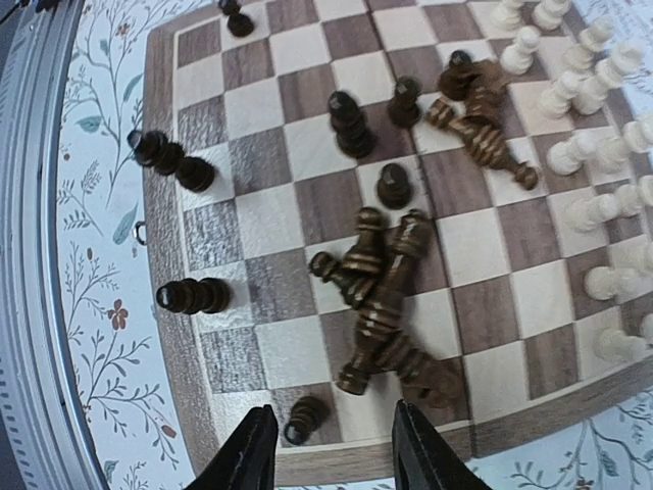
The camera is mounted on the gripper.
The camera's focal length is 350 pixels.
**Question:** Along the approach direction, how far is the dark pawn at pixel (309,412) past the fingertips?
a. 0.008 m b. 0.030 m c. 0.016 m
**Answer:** b.

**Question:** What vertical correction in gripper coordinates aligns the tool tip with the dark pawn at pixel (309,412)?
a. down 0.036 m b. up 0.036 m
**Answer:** a.

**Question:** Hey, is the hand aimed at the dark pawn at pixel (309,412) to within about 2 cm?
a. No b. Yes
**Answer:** a.

